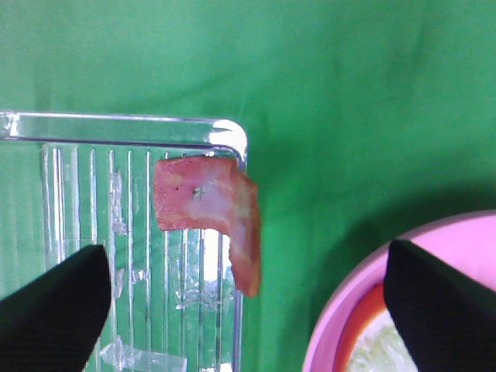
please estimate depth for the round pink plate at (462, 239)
19.9 centimetres.
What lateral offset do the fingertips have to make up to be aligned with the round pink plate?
Right by 11.2 centimetres.
